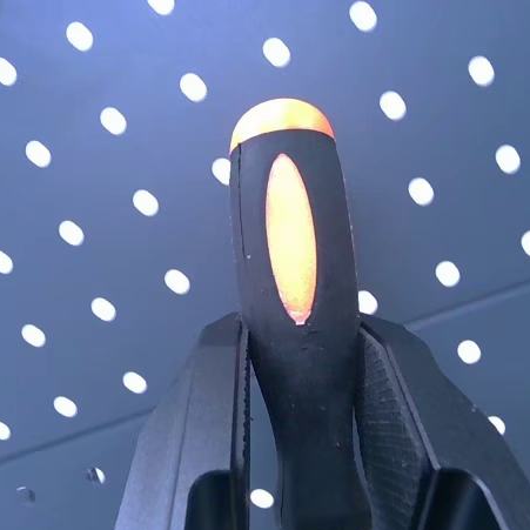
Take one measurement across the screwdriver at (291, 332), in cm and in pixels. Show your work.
Real size ≈ 2.1 cm
Edges: (248, 338), (358, 325)
Size in pixels = √((358 − 248)² + (338 − 325)²) = 111 px
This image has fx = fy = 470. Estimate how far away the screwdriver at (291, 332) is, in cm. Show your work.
Depth = focal length × real size / size in pixels = 470 × 2.1 / 111 = 8.9 cm
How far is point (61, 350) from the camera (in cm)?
14.9
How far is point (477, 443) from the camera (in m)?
0.062
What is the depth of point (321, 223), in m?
0.085
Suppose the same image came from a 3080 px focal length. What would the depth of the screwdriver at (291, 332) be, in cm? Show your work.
Depth = focal length × real size / size in pixels = 3080 × 2.1 / 111 = 58.3 cm
